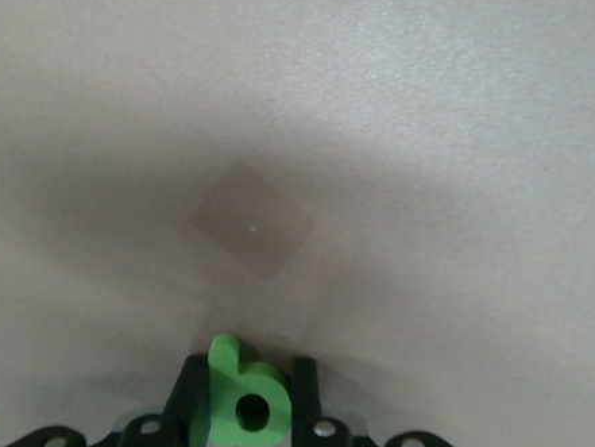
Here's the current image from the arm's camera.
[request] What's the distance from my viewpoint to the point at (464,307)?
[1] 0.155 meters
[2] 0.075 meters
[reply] 1
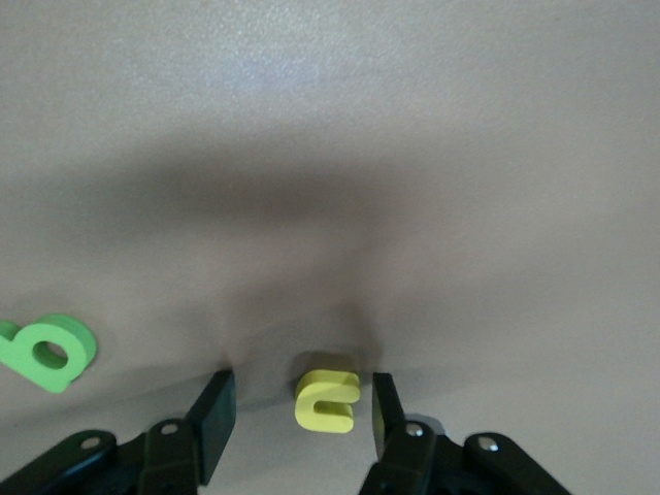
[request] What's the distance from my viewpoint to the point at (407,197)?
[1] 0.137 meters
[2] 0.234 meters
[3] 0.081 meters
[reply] 1
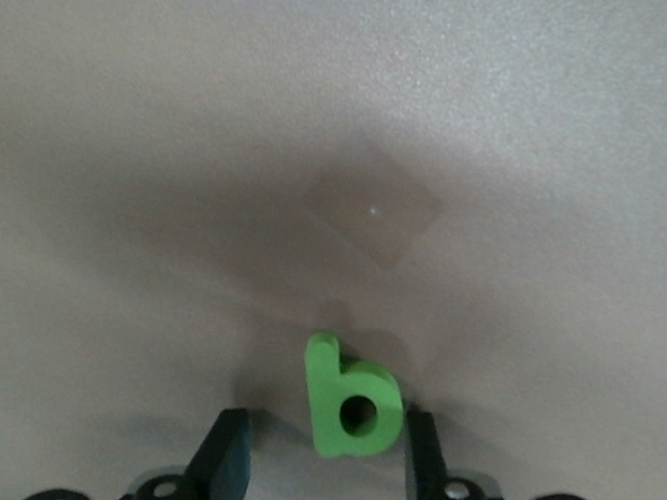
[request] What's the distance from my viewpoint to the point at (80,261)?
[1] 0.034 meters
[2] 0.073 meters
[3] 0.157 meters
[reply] 3
